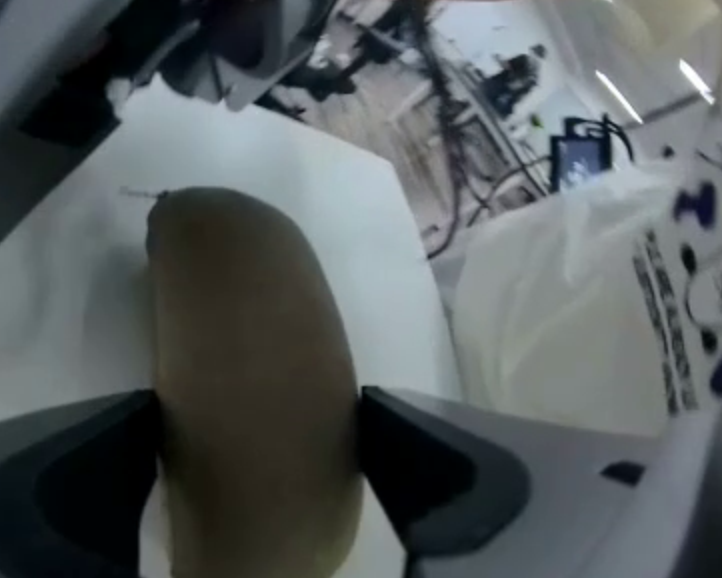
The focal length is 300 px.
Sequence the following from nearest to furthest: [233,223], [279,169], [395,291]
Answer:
[233,223] → [279,169] → [395,291]

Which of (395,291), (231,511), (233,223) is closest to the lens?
(231,511)

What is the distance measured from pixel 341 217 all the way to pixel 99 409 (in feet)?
0.828

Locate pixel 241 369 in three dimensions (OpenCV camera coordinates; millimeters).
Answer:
(-35, 25, 85)

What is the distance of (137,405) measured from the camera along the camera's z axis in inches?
2.71

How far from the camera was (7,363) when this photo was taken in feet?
0.216

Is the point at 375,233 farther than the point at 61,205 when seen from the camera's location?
Yes

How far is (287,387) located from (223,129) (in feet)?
0.683

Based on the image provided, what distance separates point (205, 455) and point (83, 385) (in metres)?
0.075

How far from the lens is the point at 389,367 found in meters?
0.272

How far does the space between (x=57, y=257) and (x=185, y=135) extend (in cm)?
12.7

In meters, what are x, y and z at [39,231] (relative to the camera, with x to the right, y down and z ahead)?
(-0.144, -0.023, 0.085)

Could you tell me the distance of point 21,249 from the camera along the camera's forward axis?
77 mm

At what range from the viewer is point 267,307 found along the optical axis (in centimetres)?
9.3

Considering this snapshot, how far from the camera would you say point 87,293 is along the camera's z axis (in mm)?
102

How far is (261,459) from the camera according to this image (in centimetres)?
8.1

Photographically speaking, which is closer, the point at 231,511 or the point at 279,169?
the point at 231,511

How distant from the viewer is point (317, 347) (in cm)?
10.0

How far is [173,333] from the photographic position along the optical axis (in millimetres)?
84

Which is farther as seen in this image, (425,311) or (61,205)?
(425,311)

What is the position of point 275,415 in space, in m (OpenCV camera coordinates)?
(-0.024, 0.039, 0.087)

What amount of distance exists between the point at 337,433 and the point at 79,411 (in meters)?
0.078

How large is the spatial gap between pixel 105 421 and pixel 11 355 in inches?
3.01
